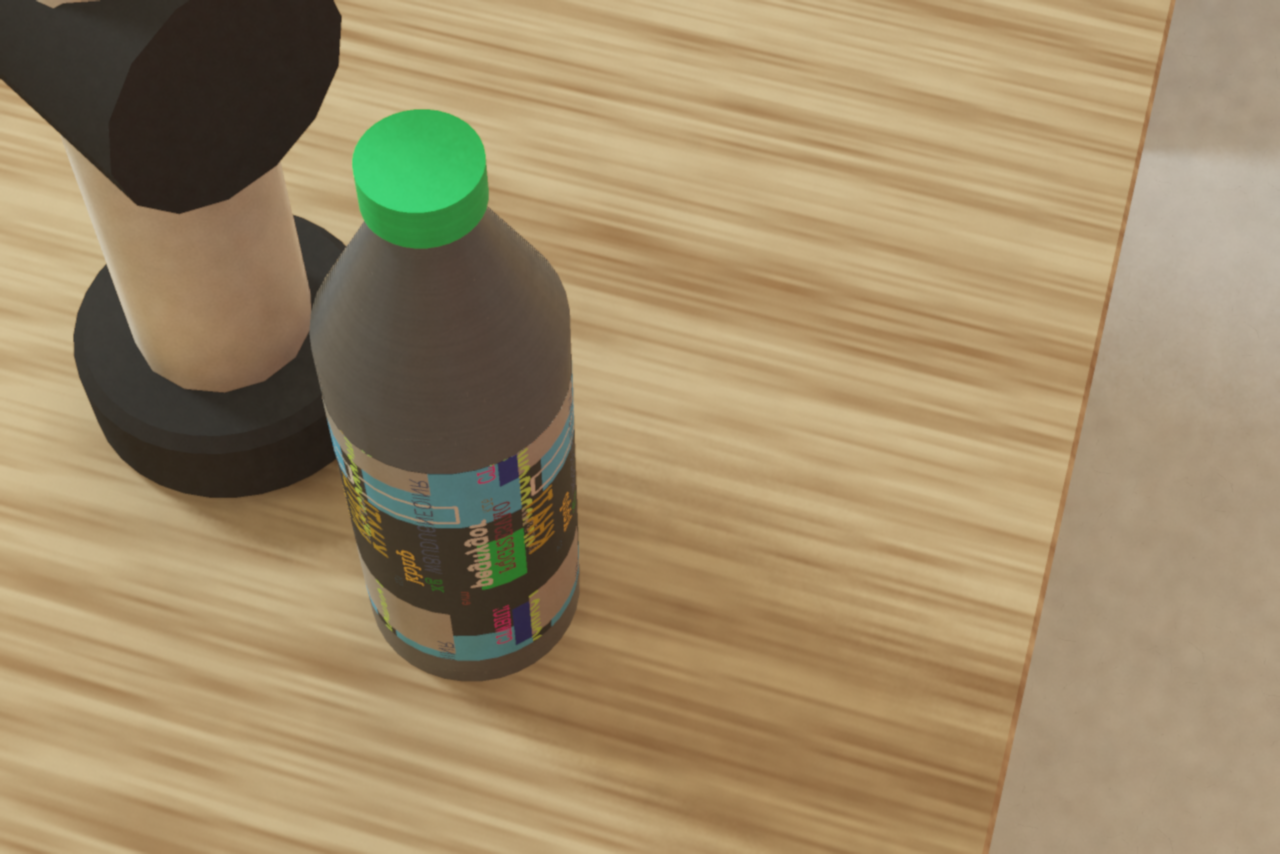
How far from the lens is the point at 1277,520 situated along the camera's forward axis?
5.085 ft

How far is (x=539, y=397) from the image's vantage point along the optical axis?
0.493 m

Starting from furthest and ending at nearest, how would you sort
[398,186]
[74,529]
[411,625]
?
[74,529] > [411,625] > [398,186]

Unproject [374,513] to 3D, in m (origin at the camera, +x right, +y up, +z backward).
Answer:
(-0.071, -0.023, -0.532)

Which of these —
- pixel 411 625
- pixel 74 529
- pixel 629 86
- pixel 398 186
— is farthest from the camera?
pixel 629 86

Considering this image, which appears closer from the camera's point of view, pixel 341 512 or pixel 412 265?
pixel 412 265

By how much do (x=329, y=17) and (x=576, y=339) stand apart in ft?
0.614

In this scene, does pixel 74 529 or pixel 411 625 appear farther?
pixel 74 529

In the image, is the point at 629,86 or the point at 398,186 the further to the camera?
the point at 629,86

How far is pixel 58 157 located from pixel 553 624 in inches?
10.39

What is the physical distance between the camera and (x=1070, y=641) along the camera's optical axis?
4.899 ft

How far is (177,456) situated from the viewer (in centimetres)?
61.5

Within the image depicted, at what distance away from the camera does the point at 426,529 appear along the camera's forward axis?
1.726 ft

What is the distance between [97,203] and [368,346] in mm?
120

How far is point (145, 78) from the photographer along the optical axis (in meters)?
0.475

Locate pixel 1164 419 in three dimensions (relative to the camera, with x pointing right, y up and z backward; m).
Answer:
(0.419, 0.006, -1.598)

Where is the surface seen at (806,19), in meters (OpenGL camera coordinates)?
(0.062, 0.153, -0.751)

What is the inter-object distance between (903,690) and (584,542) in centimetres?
11.0

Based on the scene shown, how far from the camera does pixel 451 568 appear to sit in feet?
1.783

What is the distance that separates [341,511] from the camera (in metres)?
0.637

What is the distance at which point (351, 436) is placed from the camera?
50.2 cm

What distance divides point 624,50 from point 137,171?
0.933 feet

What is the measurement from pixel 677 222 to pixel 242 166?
211 millimetres
